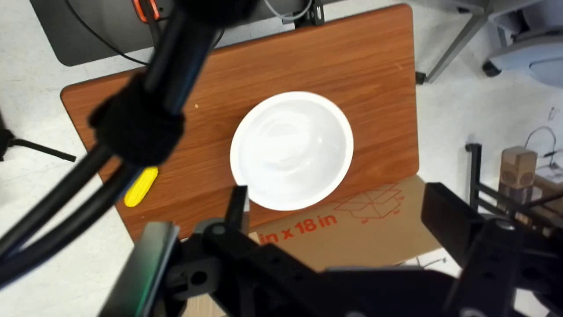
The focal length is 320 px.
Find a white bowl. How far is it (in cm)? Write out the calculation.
Pixel: (292, 145)
Opposite edges: (254, 107), (329, 193)
Size in the image = √((329 − 254)² + (193 − 107)²) = 114 px
Physical size ≈ 19.8 cm
Distance = focal length × physical size ÷ size in the image = 320 × 19.8 ÷ 114 = 55.6 cm
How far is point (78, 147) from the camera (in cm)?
113.0
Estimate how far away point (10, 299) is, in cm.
123.1
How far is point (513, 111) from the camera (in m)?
1.546
